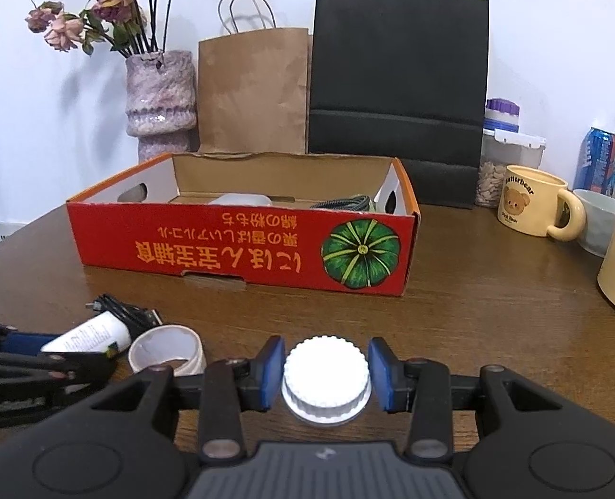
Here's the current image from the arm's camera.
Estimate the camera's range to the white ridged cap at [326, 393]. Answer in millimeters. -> 119 mm
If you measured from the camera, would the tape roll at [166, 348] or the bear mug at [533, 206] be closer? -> the tape roll
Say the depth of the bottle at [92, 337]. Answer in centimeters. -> 18.4 cm
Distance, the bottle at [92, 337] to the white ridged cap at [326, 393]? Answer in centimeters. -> 15.4 cm
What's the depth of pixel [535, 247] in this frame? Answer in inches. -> 14.5 in
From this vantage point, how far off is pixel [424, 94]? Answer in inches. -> 17.3 in
